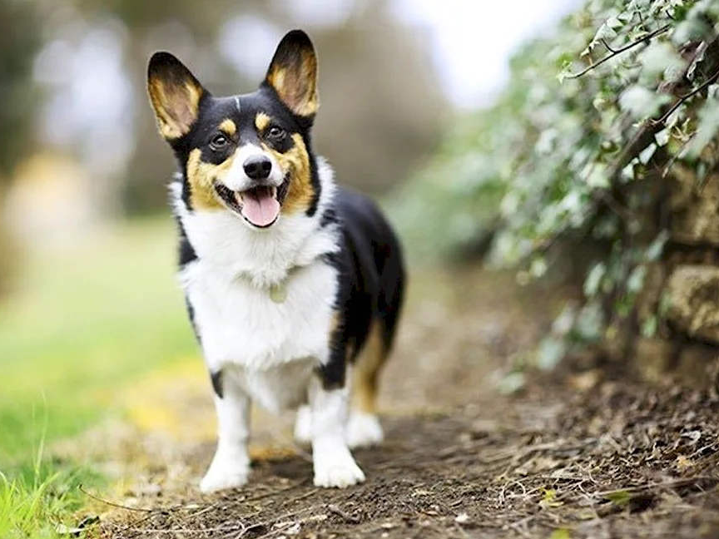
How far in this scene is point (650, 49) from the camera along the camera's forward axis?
2.48 meters

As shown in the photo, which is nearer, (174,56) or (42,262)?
(174,56)

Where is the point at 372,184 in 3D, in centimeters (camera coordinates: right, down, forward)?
(25, -168, 1788)

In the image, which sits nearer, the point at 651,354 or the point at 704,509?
the point at 704,509

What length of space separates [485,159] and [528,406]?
5.65 ft

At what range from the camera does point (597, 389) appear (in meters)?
4.09

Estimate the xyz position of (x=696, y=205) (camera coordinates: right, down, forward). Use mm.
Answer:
(1373, -259, 3706)

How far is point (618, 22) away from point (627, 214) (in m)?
1.45

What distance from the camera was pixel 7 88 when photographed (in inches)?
545

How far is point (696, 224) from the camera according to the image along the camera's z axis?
3.71 metres

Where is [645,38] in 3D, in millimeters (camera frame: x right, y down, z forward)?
(849, -686, 2703)

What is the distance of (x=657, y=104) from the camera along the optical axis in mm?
2583

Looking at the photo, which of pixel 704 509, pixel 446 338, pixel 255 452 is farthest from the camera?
pixel 446 338

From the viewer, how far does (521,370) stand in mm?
4696

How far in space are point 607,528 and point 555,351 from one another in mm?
2065

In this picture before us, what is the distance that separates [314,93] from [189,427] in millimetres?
2140

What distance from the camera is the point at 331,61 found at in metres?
19.0

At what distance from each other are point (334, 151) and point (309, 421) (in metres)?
14.4

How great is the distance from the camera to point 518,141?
4.62 meters

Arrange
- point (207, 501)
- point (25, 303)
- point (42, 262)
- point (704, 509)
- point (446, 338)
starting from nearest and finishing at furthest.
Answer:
point (704, 509) → point (207, 501) → point (446, 338) → point (25, 303) → point (42, 262)

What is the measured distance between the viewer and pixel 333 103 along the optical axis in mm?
18558

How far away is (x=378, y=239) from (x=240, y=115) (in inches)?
44.3

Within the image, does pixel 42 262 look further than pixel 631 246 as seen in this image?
Yes
